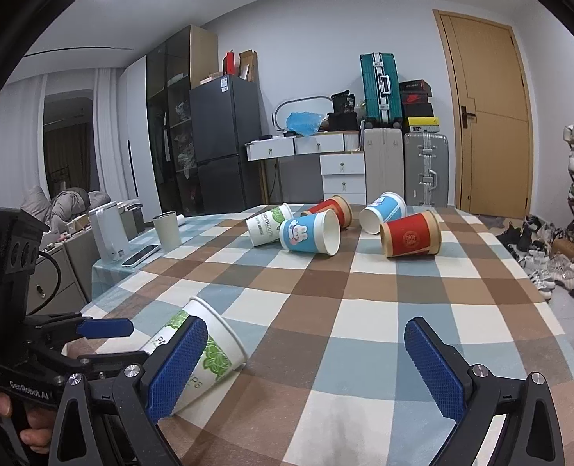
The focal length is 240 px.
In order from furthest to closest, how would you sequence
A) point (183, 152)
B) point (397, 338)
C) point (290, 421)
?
point (183, 152) → point (397, 338) → point (290, 421)

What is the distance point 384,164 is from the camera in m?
1.646

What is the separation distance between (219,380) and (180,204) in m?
2.794

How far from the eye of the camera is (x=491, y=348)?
14.2cm

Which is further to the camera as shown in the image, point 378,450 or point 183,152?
point 183,152

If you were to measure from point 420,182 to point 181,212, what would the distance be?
251.2 cm

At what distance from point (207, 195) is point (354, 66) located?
1922 mm

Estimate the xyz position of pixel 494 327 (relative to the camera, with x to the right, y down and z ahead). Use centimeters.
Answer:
(21.4, 9.3, 16.4)

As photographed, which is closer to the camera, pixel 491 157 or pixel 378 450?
pixel 378 450

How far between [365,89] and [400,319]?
1882mm

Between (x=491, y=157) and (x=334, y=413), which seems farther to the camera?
(x=491, y=157)

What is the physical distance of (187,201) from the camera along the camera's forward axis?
2.585 meters

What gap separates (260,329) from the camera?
236 millimetres

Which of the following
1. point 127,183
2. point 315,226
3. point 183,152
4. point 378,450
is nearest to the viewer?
point 378,450

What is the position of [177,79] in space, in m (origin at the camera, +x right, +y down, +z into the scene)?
(-1.240, -1.722, 2.050)

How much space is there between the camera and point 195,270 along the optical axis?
39.8cm

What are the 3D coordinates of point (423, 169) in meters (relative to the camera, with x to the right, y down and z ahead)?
(0.992, -0.492, 1.517)

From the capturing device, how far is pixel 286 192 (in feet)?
8.048

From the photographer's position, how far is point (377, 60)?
1405 millimetres

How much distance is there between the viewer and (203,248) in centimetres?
49.2

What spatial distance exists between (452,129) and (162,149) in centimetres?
308.9

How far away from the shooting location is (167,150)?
7.984 ft

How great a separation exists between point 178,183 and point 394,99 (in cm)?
233.9
